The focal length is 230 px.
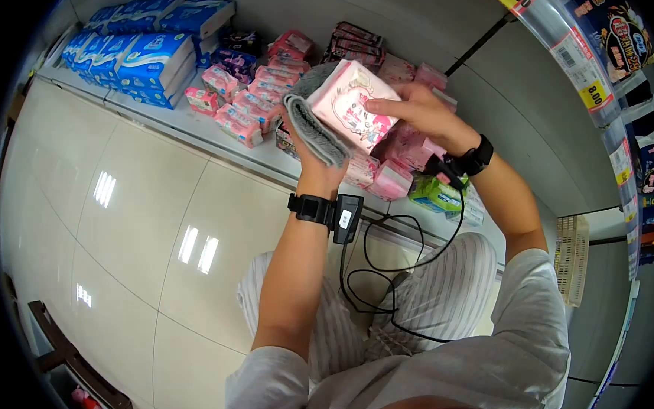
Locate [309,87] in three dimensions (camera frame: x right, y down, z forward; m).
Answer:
(-0.030, -0.187, 0.334)

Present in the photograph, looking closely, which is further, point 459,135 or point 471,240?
point 471,240

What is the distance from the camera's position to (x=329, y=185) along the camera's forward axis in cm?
32.5

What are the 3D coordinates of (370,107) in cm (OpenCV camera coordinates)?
(5.3, -12.1, 26.1)

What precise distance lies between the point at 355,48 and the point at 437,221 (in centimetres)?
55.8

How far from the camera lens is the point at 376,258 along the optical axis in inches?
31.39

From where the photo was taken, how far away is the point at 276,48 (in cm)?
56.5

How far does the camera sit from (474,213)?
0.60 m

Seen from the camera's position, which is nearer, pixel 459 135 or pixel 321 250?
pixel 459 135

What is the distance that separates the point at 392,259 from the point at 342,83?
690 millimetres

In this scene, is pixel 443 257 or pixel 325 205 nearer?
pixel 325 205

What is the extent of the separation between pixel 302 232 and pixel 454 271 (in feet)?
1.07

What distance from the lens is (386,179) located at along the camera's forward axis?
1.740ft

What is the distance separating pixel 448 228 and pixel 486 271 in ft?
0.96

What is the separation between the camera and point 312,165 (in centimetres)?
30.9

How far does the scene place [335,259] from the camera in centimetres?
73.7

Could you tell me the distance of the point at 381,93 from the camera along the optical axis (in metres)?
0.26

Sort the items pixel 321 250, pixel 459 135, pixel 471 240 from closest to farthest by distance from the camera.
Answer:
pixel 459 135, pixel 321 250, pixel 471 240

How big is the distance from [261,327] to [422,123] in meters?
0.34

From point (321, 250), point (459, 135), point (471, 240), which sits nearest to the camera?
point (459, 135)

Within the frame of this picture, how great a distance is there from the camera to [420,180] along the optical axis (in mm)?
602

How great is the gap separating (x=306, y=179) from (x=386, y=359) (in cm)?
32.0

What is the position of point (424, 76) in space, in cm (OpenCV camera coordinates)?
(25.1, -33.9, 49.6)
